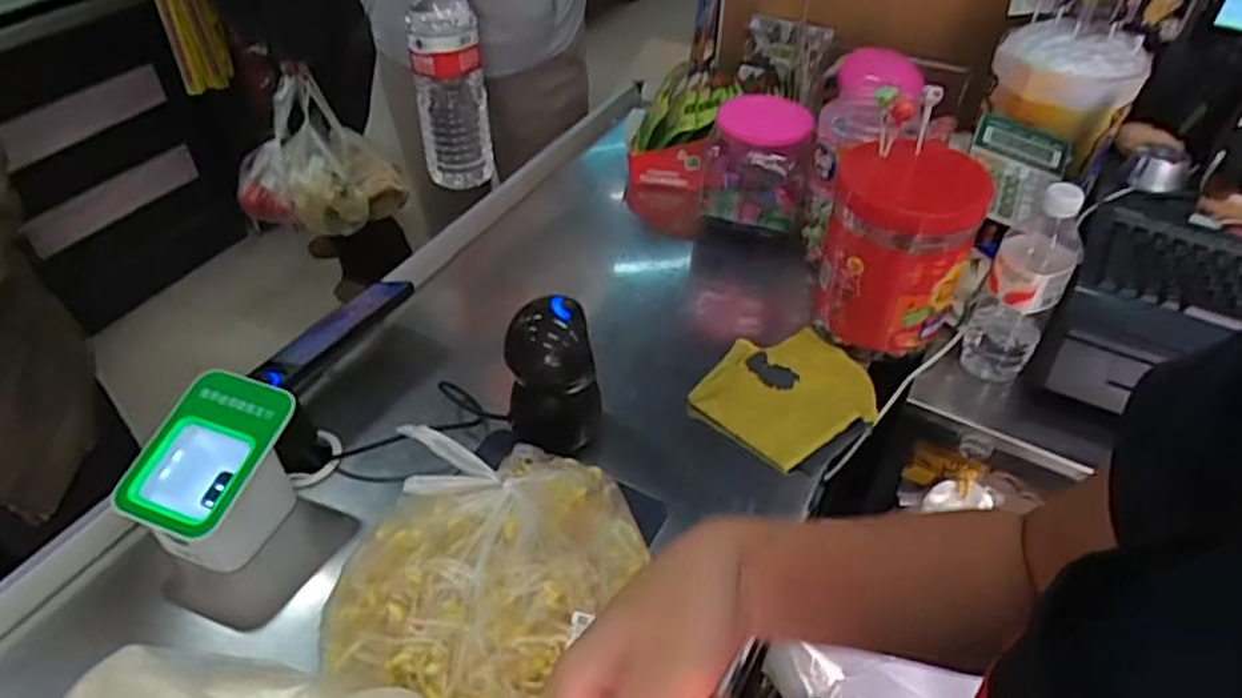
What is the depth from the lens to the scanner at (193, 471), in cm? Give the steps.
Edges: (284, 390), (165, 550)
Real span parallel to the image plane ≈ 17.4 cm
Apparent span = √((284 − 165)² + (550 − 390)²) = 199 px
Focal length ≈ 760 px
Distance from the camera = focal length × real span ÷ apparent span = 760 × 17.4 ÷ 199 = 66.5 cm
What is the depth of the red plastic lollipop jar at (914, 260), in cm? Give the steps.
Edges: (928, 140), (888, 354)
Real span parallel to the image plane ≈ 23.9 cm
Apparent span = √((928 − 888)² + (354 − 140)²) = 218 px
Distance from the camera = focal length × real span ÷ apparent span = 760 × 23.9 ÷ 218 = 83.3 cm
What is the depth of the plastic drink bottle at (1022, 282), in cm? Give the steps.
Edges: (1074, 183), (977, 376)
Real span parallel to the image plane ≈ 22.3 cm
Apparent span = √((1074 − 977)² + (376 − 183)²) = 216 px
Distance from the camera = focal length × real span ÷ apparent span = 760 × 22.3 ÷ 216 = 78.5 cm
